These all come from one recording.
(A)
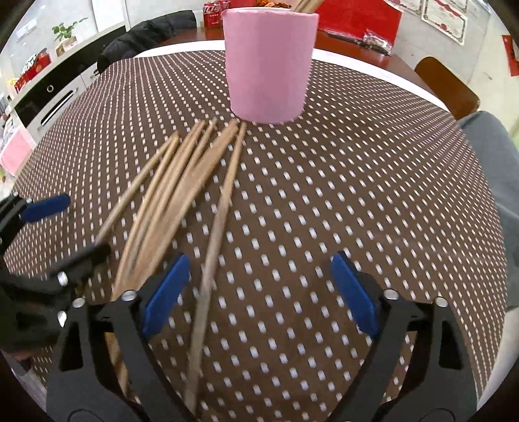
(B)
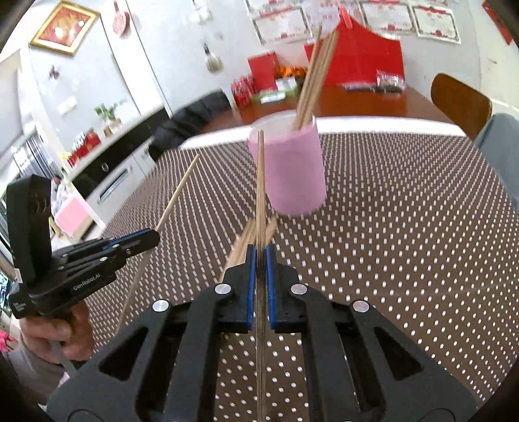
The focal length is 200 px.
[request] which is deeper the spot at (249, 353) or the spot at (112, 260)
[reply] The spot at (249, 353).
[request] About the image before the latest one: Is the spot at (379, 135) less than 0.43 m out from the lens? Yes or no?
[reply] Yes.
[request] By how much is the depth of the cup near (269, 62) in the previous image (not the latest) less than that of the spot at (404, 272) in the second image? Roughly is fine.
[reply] 0.02 m.
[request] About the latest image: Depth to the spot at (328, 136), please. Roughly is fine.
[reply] ~0.38 m.
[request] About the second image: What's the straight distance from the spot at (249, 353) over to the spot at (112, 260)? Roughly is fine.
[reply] ~0.14 m.
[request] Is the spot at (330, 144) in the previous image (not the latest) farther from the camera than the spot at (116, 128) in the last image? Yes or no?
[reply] No.
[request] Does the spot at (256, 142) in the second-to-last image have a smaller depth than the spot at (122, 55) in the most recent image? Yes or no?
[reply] Yes.
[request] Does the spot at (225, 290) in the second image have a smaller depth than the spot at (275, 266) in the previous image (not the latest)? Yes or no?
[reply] Yes.
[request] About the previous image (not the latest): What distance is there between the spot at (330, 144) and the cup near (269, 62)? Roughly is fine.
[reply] ~0.09 m.
